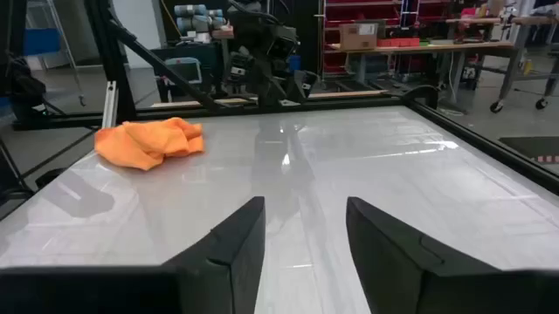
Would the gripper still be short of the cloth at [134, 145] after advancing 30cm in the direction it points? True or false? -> True
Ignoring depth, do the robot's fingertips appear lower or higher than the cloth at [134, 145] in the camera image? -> Lower
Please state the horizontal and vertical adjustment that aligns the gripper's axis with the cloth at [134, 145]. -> Left 25.8cm, then down 9.1cm
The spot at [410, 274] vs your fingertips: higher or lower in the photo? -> Lower
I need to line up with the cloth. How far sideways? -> Left 25.8cm
